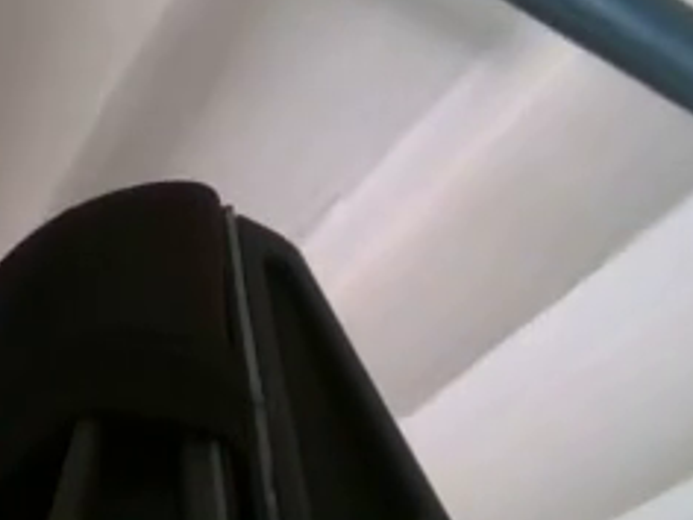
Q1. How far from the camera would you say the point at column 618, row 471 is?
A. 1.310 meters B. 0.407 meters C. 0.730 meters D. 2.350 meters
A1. C

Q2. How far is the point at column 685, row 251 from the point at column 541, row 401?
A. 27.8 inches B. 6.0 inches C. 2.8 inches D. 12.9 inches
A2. B

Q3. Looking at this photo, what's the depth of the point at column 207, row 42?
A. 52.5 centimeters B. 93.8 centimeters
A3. A

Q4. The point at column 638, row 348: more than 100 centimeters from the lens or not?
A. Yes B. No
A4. B

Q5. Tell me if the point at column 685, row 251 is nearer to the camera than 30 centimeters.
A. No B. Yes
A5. A

